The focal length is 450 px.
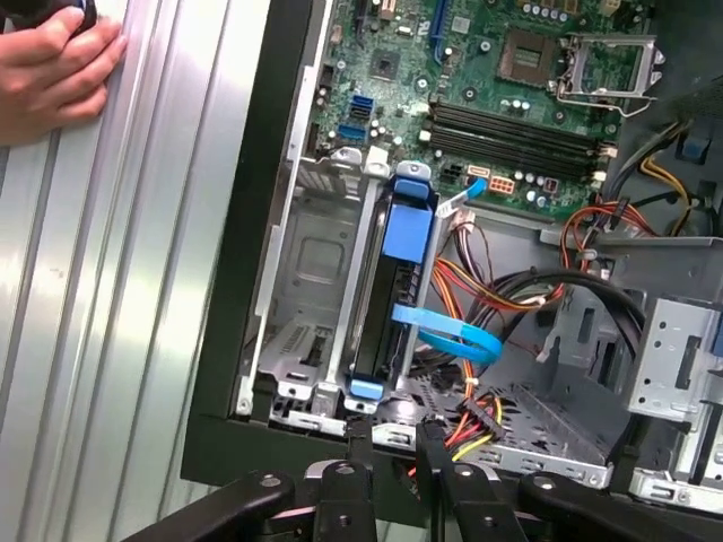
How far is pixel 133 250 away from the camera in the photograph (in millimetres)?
396

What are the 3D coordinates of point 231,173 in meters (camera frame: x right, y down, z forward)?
(-0.114, -0.090, 0.391)

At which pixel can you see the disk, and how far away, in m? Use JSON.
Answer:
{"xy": [407, 230], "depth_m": 0.235}

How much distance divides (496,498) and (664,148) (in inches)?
14.65

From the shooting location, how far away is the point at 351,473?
0.353ft

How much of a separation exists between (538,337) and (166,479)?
0.37 meters

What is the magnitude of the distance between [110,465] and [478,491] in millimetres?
428

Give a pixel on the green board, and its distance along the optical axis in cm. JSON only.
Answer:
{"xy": [374, 69], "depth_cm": 36.9}

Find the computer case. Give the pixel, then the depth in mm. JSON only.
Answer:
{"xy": [243, 282], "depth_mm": 219}

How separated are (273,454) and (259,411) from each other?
0.02 m

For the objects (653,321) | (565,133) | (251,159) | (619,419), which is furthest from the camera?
(565,133)

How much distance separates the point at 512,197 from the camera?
0.38 meters

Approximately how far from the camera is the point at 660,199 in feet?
1.27

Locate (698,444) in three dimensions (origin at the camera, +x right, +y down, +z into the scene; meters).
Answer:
(0.184, 0.091, 0.240)

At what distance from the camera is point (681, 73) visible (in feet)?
1.06

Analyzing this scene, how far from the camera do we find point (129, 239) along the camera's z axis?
39.6cm

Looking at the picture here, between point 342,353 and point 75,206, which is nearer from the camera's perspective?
point 342,353

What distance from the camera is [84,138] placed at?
388mm

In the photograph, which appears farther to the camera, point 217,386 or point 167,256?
point 167,256

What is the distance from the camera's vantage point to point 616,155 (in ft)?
1.26
